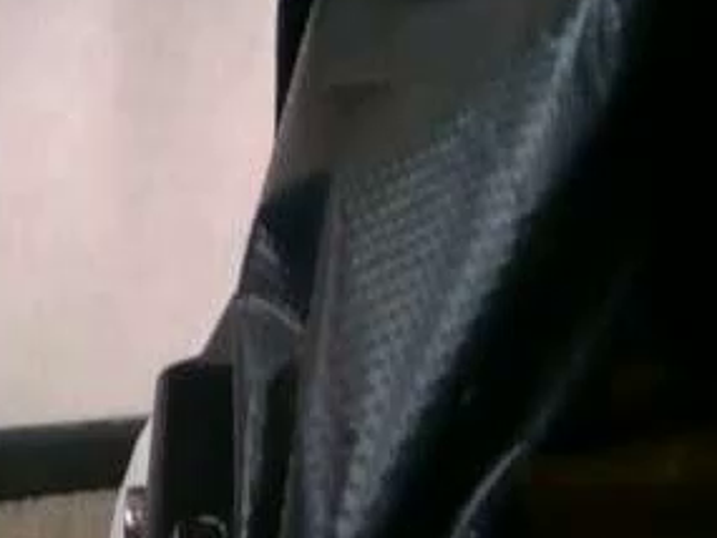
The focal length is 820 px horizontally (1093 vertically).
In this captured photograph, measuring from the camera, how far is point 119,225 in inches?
19.60

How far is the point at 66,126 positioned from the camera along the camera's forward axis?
17.45 inches

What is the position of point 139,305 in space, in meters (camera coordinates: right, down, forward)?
(-0.148, 0.019, 0.540)

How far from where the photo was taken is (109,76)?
1.451 feet

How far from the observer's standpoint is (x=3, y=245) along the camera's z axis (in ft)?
1.504

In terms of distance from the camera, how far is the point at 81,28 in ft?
1.379

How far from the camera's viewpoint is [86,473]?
58.3 centimetres

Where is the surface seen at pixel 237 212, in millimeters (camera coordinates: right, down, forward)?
(-80, -28, 544)

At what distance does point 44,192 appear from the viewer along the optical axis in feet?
1.495

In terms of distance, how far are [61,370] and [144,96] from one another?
16.5 cm

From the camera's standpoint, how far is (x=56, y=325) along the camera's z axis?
511 mm

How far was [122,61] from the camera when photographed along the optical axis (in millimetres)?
442

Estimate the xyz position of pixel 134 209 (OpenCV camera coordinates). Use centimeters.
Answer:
(-13.9, -2.8, 49.8)

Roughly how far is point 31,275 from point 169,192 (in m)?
0.095
